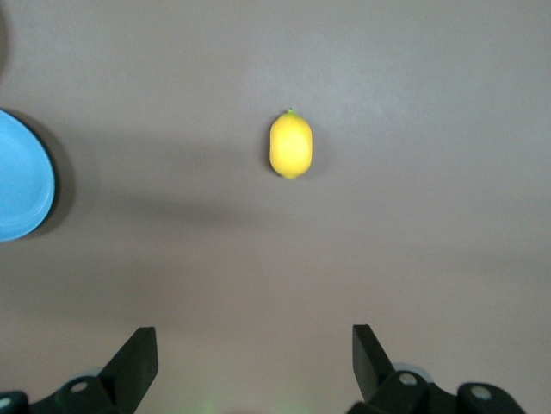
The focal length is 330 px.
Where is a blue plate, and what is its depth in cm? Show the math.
Pixel: (27, 181)
Endpoints: (27, 128), (27, 233)
Span in the image = 233 - 128 = 105 px
Actual span ≈ 15.2 cm
Depth = focal length · actual span / span in the image = 330 · 15.2 / 105 = 47.8 cm
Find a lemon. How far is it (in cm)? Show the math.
Pixel: (289, 131)
Endpoints: (290, 109), (290, 178)
Span in the image = 178 - 109 = 69 px
Actual span ≈ 9.1 cm
Depth = focal length · actual span / span in the image = 330 · 9.1 / 69 = 43.5 cm
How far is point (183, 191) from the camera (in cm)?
50.4
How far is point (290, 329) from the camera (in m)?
0.572
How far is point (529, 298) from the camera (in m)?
0.561
